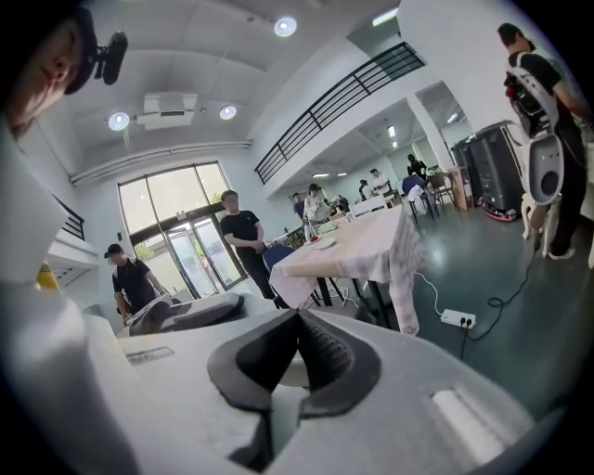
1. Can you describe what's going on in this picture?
A fisheye view past a gripper with black fingers shows a large, bright room with several people, a table covered by a cloth, glass doors and an upper level with a black railing.
2. Which is nearest the camera out of the point at (412, 177) and the point at (241, 238)?
point at (241, 238)
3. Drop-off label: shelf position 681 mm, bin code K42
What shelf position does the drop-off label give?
The label gives a shelf position of 681 mm.
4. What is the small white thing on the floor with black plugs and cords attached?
A power strip
5. Would you say the spot at (325, 243) or the point at (256, 165) is farther from the camera?
point at (256, 165)
6. What's the camera-distance offset of the point at (191, 271) beyond the point at (313, 213), in metres?
0.68
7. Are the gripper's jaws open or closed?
Partly open
